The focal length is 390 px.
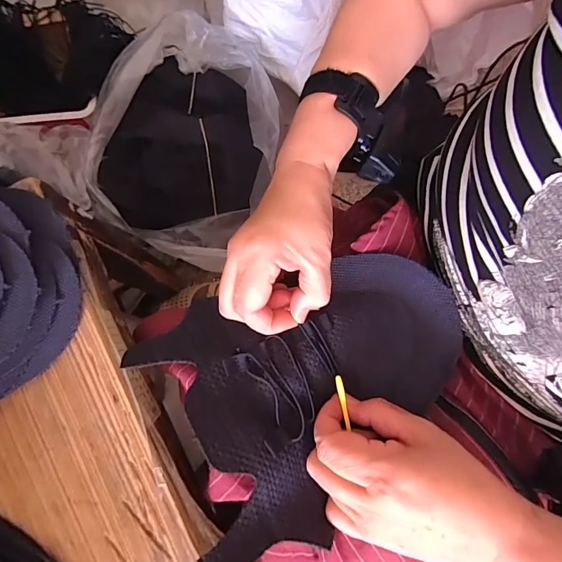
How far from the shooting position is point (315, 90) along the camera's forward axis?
307 millimetres

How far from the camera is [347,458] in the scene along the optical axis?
25.1cm

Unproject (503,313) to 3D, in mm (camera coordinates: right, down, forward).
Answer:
(151, 21, 262)

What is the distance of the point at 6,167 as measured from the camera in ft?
1.957

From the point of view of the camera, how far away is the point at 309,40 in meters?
0.653

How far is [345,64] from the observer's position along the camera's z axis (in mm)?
296

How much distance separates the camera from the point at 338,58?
296 millimetres

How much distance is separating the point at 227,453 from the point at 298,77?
654mm

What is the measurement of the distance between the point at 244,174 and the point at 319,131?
0.355 m

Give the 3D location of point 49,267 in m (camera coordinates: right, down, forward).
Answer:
(-0.184, -0.012, 0.307)

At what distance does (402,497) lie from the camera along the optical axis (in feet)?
0.772

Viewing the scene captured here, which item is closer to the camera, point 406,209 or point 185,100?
point 406,209

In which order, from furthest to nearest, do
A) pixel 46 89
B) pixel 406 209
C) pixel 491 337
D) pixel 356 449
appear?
pixel 46 89
pixel 406 209
pixel 491 337
pixel 356 449

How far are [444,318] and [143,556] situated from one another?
0.281 meters

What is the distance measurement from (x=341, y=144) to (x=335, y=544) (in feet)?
0.966

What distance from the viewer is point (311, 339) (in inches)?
12.18

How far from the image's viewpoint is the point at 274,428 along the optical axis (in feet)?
0.927

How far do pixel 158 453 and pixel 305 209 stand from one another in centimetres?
21.6

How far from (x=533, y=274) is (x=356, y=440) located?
0.147 metres

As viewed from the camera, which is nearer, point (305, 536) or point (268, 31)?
point (305, 536)

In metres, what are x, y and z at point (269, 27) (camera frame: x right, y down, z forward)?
(-0.020, -0.455, 0.660)

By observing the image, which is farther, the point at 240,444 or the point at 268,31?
the point at 268,31

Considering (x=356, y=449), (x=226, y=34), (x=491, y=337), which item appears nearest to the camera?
(x=356, y=449)
